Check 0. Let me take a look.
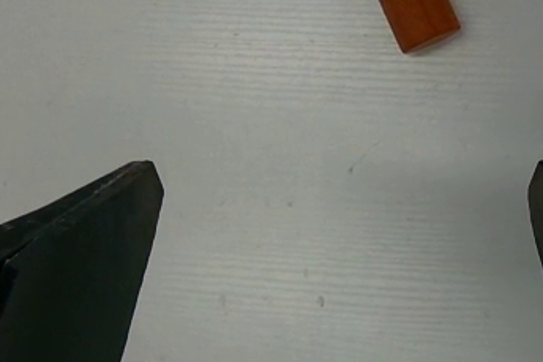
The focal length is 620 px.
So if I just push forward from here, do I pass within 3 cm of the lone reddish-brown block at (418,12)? No.
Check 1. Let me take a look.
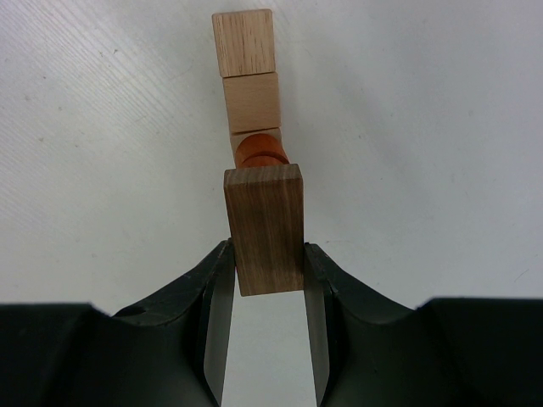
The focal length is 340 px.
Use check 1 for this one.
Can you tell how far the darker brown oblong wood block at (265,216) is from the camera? Approx. 13.2 cm.
